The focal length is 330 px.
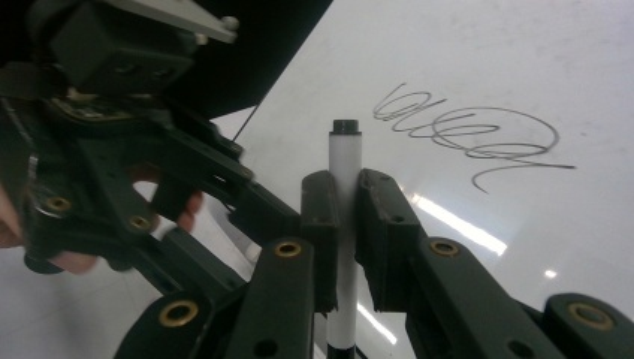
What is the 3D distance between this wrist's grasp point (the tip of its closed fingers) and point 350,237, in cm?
1.8

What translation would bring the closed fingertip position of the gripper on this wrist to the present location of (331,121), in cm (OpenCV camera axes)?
(0.4, -5.8, 17.8)

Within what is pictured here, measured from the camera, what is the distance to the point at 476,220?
19.6cm

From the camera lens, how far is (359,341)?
0.669 ft

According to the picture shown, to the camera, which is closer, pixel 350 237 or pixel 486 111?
pixel 350 237

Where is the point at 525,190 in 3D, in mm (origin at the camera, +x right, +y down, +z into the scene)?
(122, 7, 188)

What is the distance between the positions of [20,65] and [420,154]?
21.9 cm

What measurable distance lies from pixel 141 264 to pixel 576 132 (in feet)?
0.75

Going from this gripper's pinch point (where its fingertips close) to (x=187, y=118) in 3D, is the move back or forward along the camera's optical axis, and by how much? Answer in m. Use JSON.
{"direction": "forward", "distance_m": 0.057}

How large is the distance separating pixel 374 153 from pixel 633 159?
14.7 cm

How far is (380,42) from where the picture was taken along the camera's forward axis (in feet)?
0.97

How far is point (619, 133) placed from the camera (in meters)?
0.17

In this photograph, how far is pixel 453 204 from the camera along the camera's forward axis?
20.7cm

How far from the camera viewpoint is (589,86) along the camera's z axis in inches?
7.49

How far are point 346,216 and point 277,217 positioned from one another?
0.06m

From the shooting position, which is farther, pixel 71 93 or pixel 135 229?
pixel 71 93

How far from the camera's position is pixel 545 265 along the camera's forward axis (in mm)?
170

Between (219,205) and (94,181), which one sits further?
(219,205)

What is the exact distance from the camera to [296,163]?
11.53 inches

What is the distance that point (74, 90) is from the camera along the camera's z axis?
12.5 cm

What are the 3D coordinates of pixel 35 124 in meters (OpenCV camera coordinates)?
(-0.100, -0.019, 0.114)

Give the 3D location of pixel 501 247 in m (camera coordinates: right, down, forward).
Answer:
(0.105, 0.039, 0.184)

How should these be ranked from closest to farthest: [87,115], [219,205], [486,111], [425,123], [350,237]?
[350,237] → [87,115] → [486,111] → [425,123] → [219,205]

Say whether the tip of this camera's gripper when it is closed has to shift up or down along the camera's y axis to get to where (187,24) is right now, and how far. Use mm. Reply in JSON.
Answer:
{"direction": "up", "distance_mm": 64}

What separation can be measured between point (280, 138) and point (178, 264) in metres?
0.22

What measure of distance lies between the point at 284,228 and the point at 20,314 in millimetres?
260

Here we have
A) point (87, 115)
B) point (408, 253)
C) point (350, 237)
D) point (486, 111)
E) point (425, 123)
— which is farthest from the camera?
point (425, 123)
